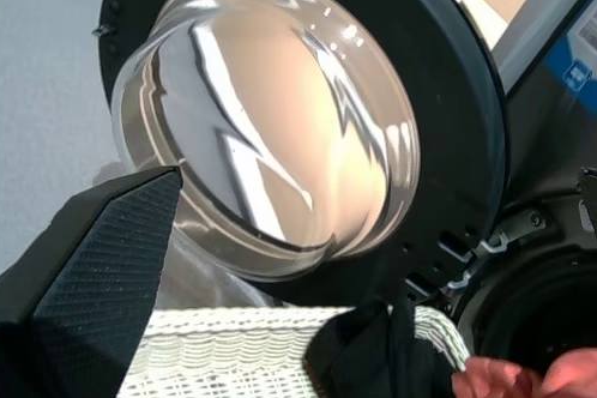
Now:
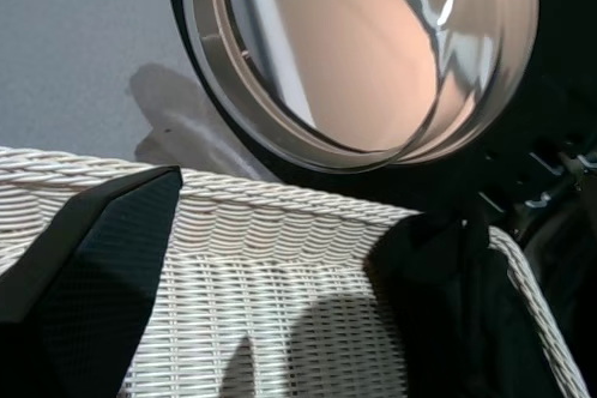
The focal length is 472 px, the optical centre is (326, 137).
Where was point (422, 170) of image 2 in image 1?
[353, 263]
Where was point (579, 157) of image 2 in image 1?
[482, 243]
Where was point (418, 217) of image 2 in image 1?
[346, 315]
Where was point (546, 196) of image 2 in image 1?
[467, 274]
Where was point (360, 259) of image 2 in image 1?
[298, 359]
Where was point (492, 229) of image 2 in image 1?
[423, 311]
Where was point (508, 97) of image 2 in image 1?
[410, 199]
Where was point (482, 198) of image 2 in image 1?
[408, 285]
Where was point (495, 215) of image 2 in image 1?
[423, 298]
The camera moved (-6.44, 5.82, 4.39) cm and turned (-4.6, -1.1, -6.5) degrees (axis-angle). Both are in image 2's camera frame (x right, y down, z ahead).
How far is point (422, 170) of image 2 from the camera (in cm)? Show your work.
Same point in image 1: (353, 263)
Lens distortion: small
Corrected for the turn = (353, 263) rotated by (4.6, 1.1, 6.5) degrees = (349, 226)
Parallax in x = 349 − 422 = -73 px
Pixels from centre = 349 − 326 = 23 px
Depth = (focal length × move right − pixels from centre × move ahead) / parallax = (472 × (-6.44) − 23 × 4.39) / (-73) = (-3039.68 − 100.97) / (-73) = -3140.65 / (-73) = 43.0 cm
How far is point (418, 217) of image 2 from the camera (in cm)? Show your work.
Same point in image 1: (346, 315)
Lens distortion: small
Corrected for the turn = (346, 315) rotated by (4.6, 1.1, 6.5) degrees = (337, 275)
Parallax in x = 337 − 418 = -81 px
Pixels from centre = 337 − 326 = 11 px
Depth = (focal length × move right − pixels from centre × move ahead) / parallax = (472 × (-6.44) − 11 × 4.39) / (-81) = (-3039.68 − 48.29) / (-81) = -3087.97 / (-81) = 38.1 cm
